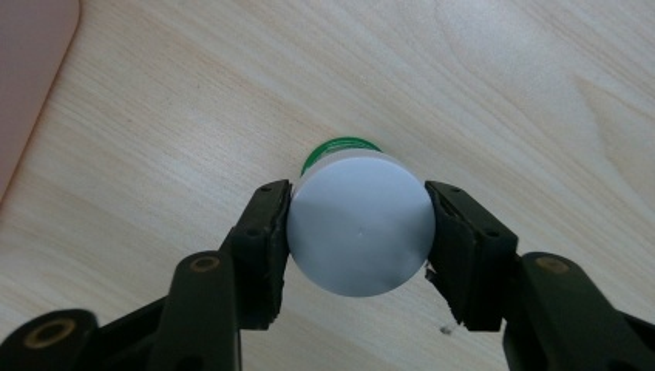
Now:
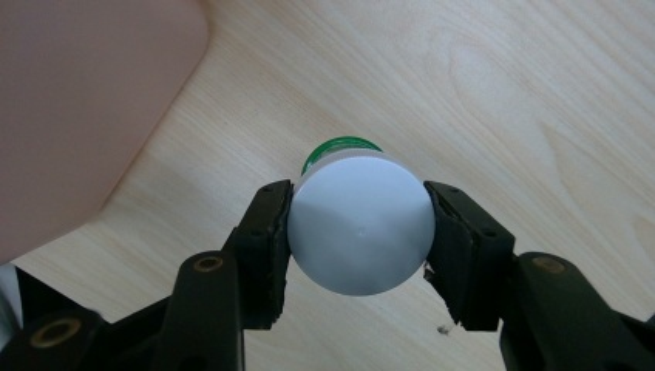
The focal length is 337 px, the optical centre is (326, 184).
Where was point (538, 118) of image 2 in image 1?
[569, 69]
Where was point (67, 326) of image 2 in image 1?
on the gripper
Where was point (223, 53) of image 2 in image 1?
[107, 20]
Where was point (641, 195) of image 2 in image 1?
out of view
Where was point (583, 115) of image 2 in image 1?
[636, 58]
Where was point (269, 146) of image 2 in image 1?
[194, 146]
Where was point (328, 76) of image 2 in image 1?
[262, 38]
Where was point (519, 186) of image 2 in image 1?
[548, 168]
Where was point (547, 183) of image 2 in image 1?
[587, 160]
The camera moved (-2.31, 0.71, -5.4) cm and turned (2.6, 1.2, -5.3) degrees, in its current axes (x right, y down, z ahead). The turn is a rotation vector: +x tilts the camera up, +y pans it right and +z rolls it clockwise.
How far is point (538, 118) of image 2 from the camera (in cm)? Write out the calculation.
Same point in image 1: (569, 69)
Lens distortion: small
Corrected for the turn = (569, 69) rotated by (-2.6, -1.2, 5.3) degrees = (564, 109)
Disparity in x = 564 - 538 = 26 px
Pixels from centre = 564 - 326 = 238 px
Depth = (focal length * move right - pixels from centre * move ahead) / disparity = (337 * (-2.31) - 238 * (-5.4)) / 26 = (-778.47 - (-1285.2)) / 26 = 506.73 / 26 = 19.5 cm
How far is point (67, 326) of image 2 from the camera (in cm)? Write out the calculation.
Same point in image 1: it moves with the camera, so can't triangulate
Estimated depth: about 5.4 cm
